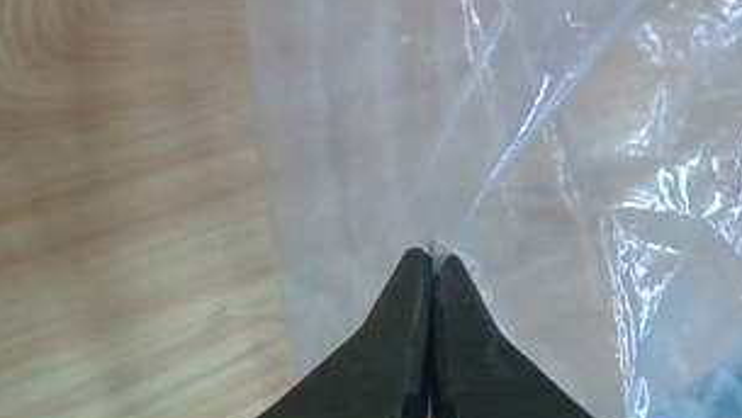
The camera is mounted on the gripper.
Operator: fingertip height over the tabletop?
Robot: 8.9 cm
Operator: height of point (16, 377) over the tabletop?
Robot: 0.0 cm
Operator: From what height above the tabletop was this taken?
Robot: 21.4 cm
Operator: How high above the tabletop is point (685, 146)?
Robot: 1.5 cm
